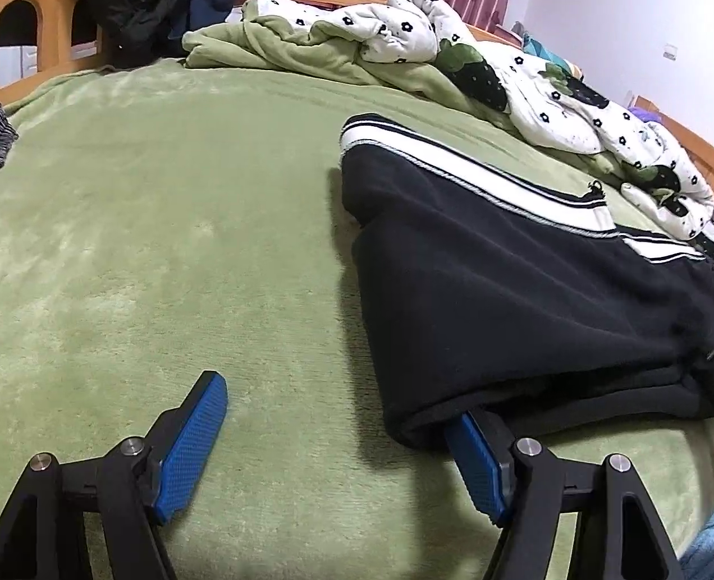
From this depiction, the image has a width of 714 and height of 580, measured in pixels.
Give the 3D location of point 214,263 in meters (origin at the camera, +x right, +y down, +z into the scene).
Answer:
(-0.071, -0.013, 0.163)

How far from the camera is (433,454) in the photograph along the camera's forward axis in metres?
0.117

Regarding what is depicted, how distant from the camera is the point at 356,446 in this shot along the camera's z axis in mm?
113

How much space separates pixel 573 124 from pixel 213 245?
2.834 feet

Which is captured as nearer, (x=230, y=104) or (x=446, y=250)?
(x=446, y=250)

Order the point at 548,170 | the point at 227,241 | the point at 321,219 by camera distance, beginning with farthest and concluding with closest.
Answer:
the point at 548,170 → the point at 321,219 → the point at 227,241

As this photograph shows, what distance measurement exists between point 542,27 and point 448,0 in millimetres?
726

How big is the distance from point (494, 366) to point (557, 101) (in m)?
0.876

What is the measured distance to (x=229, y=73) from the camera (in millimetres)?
565

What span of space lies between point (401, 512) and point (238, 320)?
0.100 m

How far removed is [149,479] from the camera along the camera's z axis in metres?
0.057

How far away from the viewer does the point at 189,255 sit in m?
0.163

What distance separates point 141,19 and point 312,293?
0.821 m

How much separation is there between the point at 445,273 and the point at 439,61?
75.9 centimetres

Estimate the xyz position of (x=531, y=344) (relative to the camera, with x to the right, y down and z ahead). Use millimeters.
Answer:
(61, 19, 108)

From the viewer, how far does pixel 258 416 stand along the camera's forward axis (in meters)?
0.112

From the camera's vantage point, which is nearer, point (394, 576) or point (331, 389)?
point (394, 576)

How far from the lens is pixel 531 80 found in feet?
2.238

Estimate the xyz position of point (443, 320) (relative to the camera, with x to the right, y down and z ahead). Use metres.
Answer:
(0.030, 0.010, 0.116)

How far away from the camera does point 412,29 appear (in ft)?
1.926

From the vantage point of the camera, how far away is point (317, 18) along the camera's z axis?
0.583 metres

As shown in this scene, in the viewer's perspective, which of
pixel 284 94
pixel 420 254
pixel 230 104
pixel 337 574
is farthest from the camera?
pixel 284 94

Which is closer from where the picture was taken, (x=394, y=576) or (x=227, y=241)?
(x=394, y=576)
